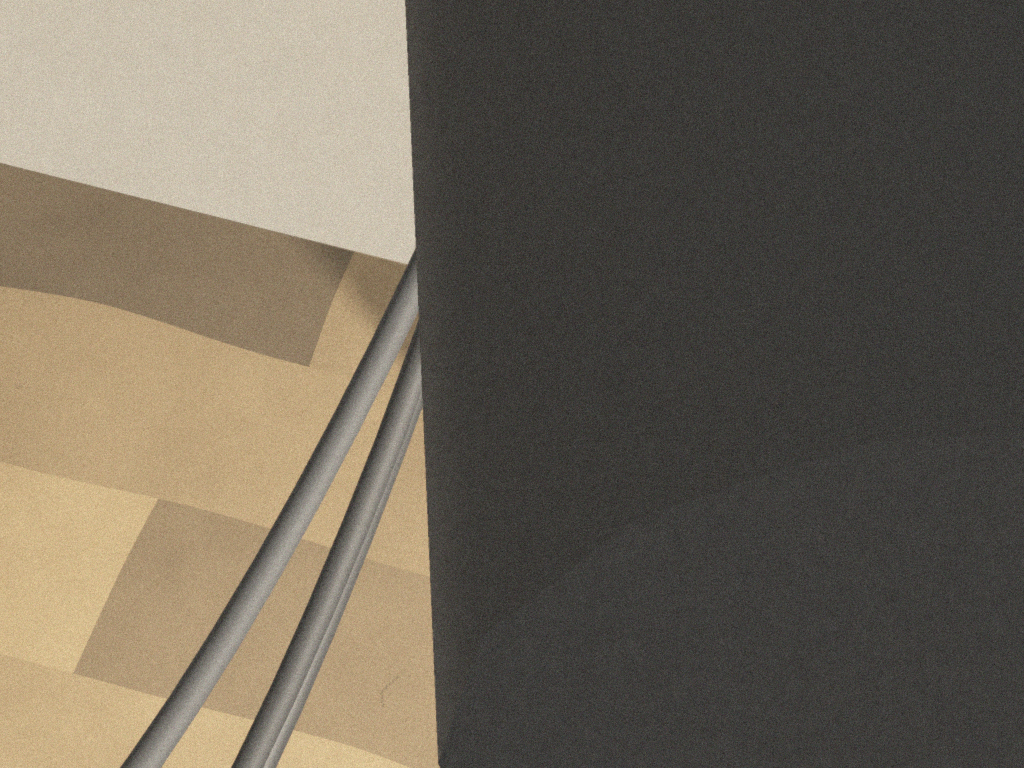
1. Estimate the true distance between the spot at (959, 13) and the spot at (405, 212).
around 171.8 cm
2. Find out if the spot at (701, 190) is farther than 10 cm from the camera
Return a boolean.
true
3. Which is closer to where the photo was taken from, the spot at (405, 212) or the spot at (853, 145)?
the spot at (853, 145)
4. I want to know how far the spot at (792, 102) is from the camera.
around 26.7 cm
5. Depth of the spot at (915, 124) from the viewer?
around 26.4 cm
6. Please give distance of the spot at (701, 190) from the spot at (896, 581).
around 3.6 cm
